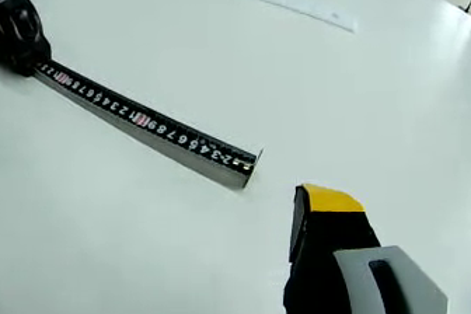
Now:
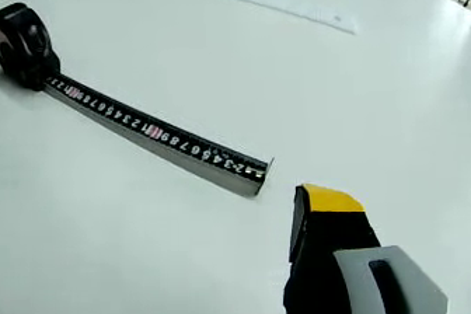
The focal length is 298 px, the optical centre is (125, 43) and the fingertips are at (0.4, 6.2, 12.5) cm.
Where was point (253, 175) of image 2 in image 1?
[240, 167]
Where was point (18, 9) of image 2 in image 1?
out of view
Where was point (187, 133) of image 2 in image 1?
[174, 122]
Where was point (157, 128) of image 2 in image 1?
[145, 116]
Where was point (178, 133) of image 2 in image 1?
[166, 122]
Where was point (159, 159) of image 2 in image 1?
[146, 148]
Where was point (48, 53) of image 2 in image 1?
[39, 38]
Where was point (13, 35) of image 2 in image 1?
[4, 19]
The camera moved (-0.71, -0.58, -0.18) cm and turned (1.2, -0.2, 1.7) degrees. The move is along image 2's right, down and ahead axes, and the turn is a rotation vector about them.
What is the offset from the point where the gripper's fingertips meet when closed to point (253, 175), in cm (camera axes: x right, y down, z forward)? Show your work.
In image 1: (240, 167)
Lens distortion: too large to triangulate
Depth by eye ≈ 19.6 cm
Right of the camera ≈ 9.7 cm
Down from the camera ≈ 10.0 cm
From the fingertips = (right, down, depth) − fingertips = (9.7, 10.0, 19.6) − (0.4, 6.2, 12.5) = (9.3, 3.8, 7.1) cm
Would closing now pinch that exact spot? no
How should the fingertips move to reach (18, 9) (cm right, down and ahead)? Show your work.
In image 1: out of view, so can't triangulate
Depth by eye ≈ 31.5 cm
Right of the camera ≈ -11.8 cm
Down from the camera ≈ -3.8 cm
From the fingertips = (right, down, depth) − fingertips = (-11.8, -3.8, 31.5) − (0.4, 6.2, 12.5) = (-12.2, -10.0, 19.0) cm
Would closing now pinch that exact spot? no
